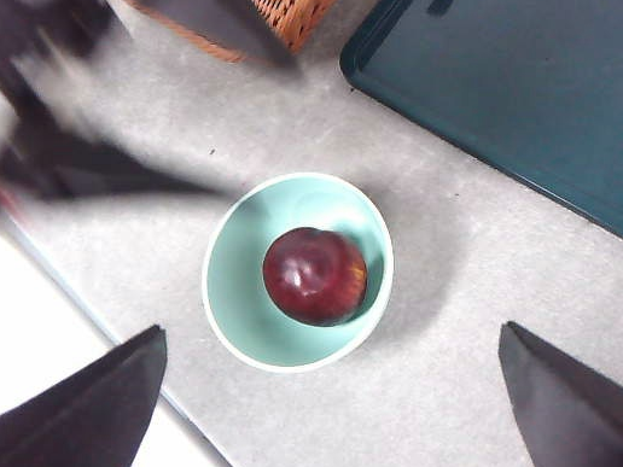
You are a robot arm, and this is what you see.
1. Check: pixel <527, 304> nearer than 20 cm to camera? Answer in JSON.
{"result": false}
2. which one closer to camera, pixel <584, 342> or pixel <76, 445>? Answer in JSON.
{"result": "pixel <76, 445>"}
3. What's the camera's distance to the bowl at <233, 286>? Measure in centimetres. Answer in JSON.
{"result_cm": 34.9}
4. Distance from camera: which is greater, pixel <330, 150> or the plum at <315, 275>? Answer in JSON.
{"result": "pixel <330, 150>"}
